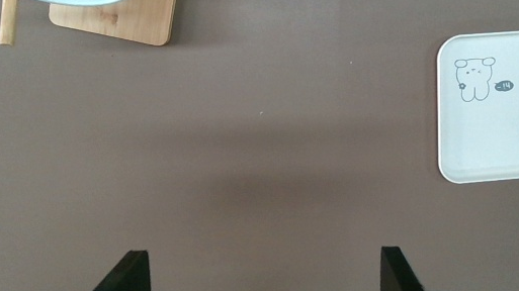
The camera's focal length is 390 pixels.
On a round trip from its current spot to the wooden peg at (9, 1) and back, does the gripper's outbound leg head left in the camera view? Yes
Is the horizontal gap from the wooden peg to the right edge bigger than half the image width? Yes
